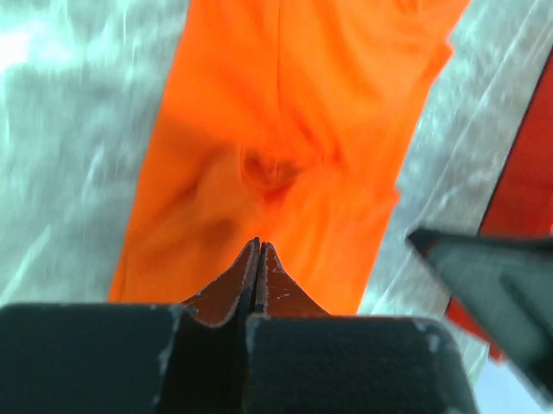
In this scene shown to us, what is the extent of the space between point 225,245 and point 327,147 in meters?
0.092

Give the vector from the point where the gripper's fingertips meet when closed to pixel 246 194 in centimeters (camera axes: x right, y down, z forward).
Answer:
(-1.1, -2.6, 5.1)

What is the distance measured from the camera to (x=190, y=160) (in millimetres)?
189

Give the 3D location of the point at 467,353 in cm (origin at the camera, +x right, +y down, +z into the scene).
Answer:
(31.7, 23.9, 55.4)

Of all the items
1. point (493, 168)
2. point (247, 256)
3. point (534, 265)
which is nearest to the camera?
point (247, 256)

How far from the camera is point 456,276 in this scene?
0.159 m

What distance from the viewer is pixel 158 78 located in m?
0.173

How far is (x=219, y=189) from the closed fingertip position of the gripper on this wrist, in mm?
59

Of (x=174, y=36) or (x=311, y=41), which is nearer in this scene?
(x=174, y=36)

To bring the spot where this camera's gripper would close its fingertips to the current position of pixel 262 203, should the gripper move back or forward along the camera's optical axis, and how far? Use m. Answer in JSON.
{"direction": "forward", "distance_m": 0.061}

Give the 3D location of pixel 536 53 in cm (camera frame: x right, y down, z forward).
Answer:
(31.3, -18.6, 40.1)

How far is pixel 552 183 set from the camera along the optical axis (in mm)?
380

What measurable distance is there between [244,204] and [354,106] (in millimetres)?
105

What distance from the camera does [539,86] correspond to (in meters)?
0.424

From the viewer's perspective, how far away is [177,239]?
0.192 metres

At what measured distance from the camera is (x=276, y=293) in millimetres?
88

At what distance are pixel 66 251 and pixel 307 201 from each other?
0.145m

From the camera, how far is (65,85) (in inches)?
5.97

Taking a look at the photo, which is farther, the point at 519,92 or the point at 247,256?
the point at 519,92

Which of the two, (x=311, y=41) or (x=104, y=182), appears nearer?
(x=104, y=182)

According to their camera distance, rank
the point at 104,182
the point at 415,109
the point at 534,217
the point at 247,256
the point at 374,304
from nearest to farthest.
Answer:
1. the point at 247,256
2. the point at 104,182
3. the point at 415,109
4. the point at 374,304
5. the point at 534,217

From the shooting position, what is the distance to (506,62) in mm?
368

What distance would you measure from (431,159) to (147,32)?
0.918 ft

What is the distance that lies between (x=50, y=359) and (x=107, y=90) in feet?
0.527

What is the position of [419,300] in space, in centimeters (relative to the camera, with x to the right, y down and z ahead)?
(17.3, 10.9, 40.2)

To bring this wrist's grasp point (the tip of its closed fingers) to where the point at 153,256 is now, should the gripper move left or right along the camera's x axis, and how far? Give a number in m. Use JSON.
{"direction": "left", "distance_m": 0.062}

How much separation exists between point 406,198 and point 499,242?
0.455 ft
